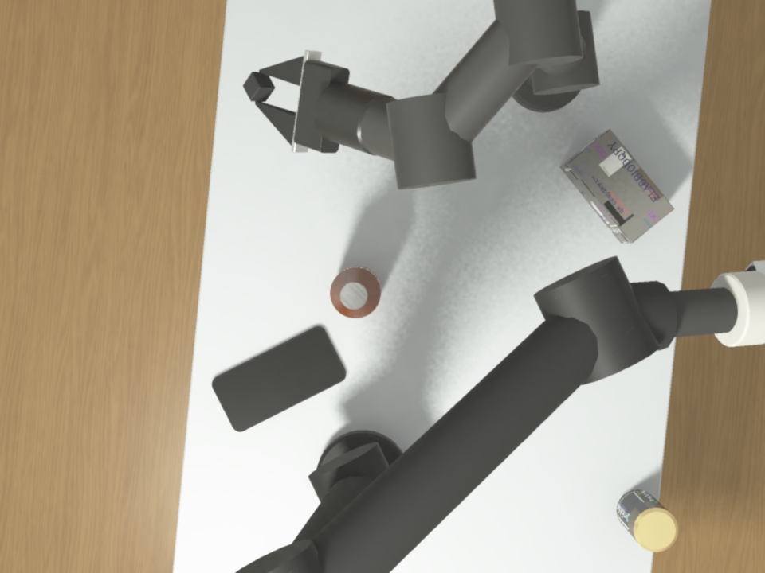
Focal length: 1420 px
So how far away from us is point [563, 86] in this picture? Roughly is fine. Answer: Roughly 1.6 m from the viewpoint.
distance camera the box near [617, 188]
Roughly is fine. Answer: Roughly 1.7 m from the viewpoint.
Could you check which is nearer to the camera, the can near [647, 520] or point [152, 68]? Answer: Should be the can near [647, 520].
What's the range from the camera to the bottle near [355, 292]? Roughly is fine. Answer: 1.6 m from the camera.
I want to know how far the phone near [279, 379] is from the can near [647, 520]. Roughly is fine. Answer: The distance is about 0.5 m.
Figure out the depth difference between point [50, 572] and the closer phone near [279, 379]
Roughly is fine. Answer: Point [50, 572] is 0.7 m farther back.
